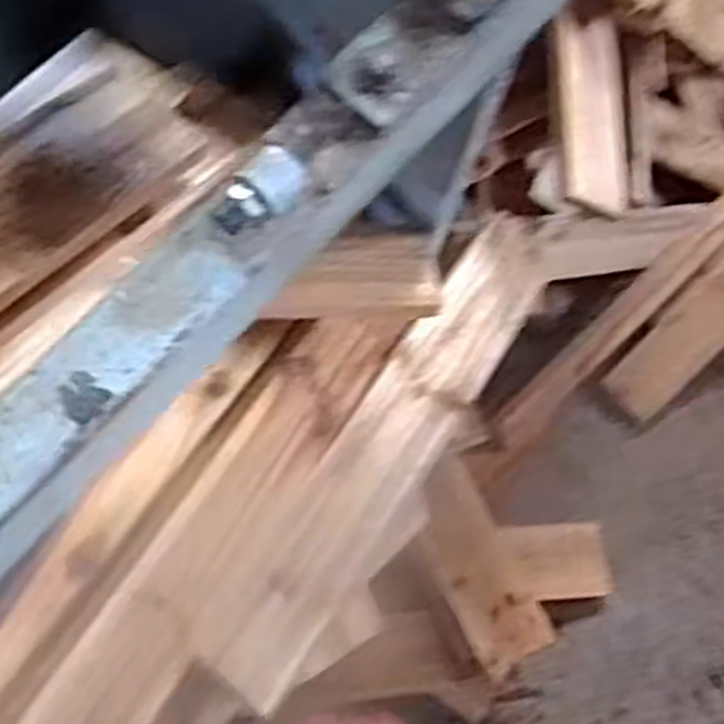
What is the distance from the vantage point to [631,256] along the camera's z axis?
3.711 feet

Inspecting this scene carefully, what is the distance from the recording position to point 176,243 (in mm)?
404

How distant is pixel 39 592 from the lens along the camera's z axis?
1.976 ft

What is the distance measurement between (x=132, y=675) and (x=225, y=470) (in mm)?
145

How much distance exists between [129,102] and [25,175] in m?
0.077

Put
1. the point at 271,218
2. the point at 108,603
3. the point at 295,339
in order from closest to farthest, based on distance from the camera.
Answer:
the point at 271,218, the point at 108,603, the point at 295,339

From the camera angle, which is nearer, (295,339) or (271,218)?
(271,218)

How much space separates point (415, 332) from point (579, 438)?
16.04 inches

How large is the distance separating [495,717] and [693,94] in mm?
780

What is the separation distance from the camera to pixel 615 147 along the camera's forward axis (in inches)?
34.08

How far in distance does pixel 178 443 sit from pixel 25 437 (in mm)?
299

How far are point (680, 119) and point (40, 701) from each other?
984 millimetres

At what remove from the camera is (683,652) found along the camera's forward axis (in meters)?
1.126

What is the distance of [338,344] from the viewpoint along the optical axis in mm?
766

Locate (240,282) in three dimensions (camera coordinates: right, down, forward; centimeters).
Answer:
(-5.3, -3.5, 40.4)

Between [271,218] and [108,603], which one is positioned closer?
[271,218]

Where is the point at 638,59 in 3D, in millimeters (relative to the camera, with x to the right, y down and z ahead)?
(305, -335, 1018)

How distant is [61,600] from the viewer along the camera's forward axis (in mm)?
600

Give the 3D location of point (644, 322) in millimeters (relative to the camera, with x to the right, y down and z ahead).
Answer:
(346, -52, 1159)

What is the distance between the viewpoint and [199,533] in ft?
2.121

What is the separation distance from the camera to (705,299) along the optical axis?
1.162 metres

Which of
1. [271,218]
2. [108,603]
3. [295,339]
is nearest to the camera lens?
[271,218]
